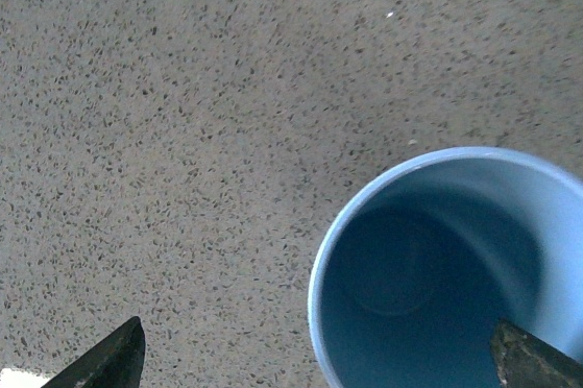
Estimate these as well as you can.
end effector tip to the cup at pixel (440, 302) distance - 11.7 centimetres
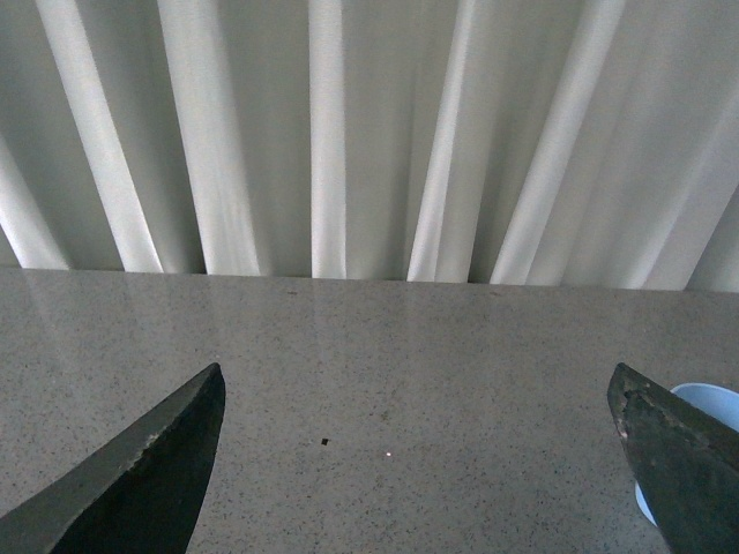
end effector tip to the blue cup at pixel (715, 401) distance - 34.9 centimetres
